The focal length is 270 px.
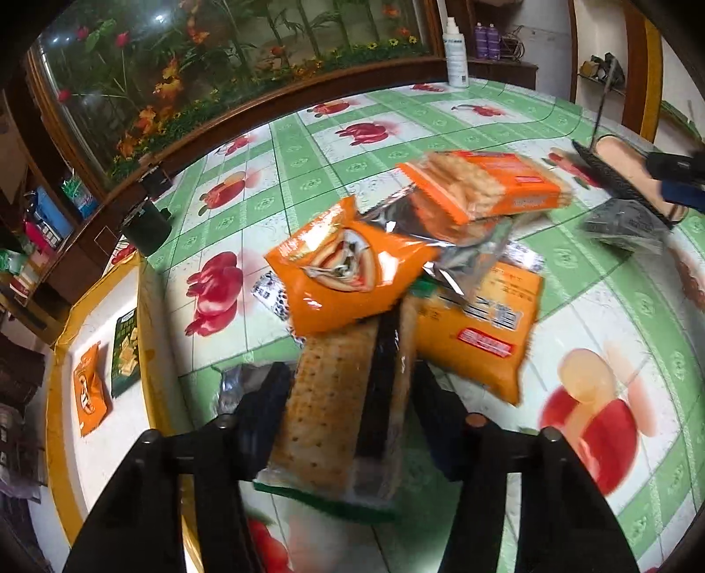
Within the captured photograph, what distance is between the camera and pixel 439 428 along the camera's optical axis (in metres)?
0.07

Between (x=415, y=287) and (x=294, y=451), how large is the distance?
8.5 centimetres

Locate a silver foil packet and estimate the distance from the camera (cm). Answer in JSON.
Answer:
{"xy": [441, 229], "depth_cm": 12.5}

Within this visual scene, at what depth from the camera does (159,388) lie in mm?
123

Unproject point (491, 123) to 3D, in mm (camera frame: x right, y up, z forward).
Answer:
(200, 246, 288)

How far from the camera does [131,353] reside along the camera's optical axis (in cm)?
17.4

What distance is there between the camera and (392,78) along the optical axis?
3.183 feet

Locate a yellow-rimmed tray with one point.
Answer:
(62, 353)

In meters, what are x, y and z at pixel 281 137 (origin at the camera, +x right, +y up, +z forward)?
(-0.118, 0.270, 0.394)

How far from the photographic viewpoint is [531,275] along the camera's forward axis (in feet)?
0.43

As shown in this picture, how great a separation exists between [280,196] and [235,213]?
0.06m

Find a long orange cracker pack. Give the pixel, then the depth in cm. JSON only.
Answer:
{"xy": [485, 185], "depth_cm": 12.0}

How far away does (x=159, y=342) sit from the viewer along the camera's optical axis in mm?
162

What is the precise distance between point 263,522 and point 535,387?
16.1cm

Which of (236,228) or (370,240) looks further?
(236,228)

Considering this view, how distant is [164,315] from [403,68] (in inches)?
54.70

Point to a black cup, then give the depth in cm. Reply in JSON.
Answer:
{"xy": [148, 229], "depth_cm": 26.6}

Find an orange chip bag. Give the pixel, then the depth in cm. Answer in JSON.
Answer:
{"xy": [348, 278], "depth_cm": 11.3}

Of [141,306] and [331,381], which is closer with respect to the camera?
[331,381]

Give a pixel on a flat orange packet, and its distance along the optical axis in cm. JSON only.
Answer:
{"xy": [480, 331], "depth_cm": 11.9}

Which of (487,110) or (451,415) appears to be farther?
(487,110)

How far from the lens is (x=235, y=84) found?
0.84 meters

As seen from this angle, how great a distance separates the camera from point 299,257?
5.13 inches
